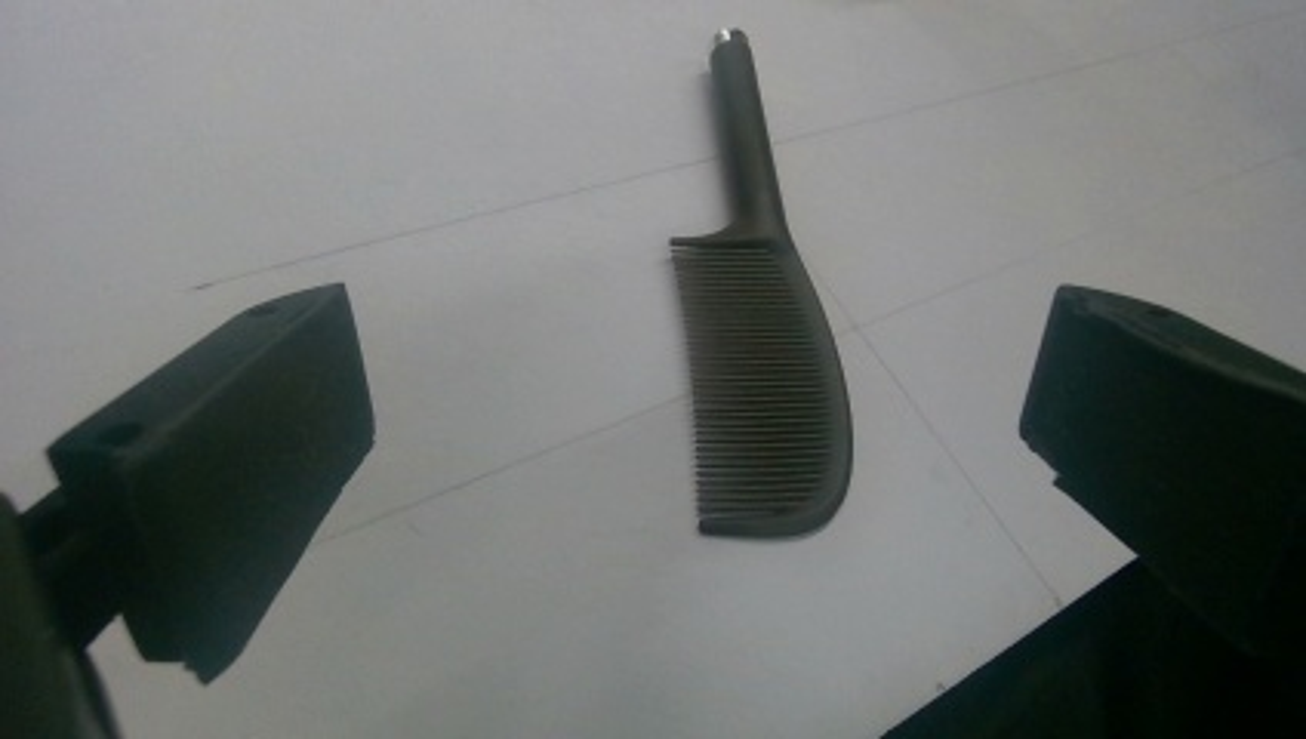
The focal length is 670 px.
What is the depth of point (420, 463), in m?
0.19
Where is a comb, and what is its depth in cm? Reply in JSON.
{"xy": [774, 417], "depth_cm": 21.4}
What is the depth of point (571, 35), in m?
0.30
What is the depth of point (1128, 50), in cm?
37.6
